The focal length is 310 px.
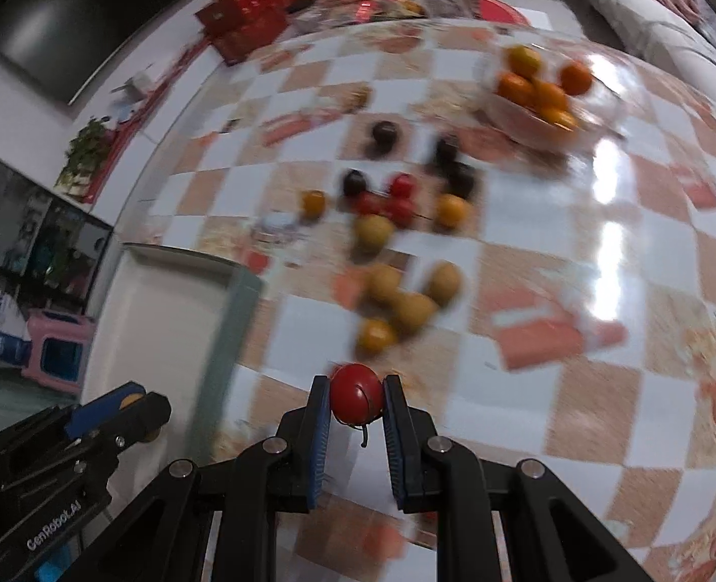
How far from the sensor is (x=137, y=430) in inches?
4.52

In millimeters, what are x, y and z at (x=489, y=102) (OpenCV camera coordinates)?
(99, -144, 189)

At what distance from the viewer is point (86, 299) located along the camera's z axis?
1249 millimetres

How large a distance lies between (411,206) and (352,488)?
194 millimetres

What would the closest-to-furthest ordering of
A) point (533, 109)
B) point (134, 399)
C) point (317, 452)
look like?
point (317, 452) < point (134, 399) < point (533, 109)

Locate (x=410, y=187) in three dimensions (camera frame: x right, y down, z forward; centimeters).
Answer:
(3.8, -7.5, 21.4)

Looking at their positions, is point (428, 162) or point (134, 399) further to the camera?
point (428, 162)

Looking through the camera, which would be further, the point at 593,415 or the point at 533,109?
the point at 533,109

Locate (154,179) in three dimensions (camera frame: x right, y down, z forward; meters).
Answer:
(-1.152, -0.656, 1.421)

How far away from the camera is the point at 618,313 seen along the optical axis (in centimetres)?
15.3

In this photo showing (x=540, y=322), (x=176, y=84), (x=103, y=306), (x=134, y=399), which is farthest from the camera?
(x=176, y=84)

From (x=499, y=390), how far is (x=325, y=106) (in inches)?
12.45

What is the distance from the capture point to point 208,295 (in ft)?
0.840

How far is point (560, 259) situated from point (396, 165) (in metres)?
0.148

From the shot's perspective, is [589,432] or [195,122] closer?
[589,432]

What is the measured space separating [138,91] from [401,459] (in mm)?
2261

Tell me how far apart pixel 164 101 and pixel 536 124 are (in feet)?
6.801

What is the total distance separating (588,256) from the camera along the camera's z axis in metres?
0.171

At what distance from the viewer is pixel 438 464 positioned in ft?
0.216

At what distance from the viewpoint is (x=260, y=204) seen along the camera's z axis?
275 millimetres

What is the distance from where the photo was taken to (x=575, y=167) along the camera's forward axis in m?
0.193

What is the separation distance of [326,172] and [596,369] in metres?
0.261

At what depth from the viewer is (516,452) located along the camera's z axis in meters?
0.150
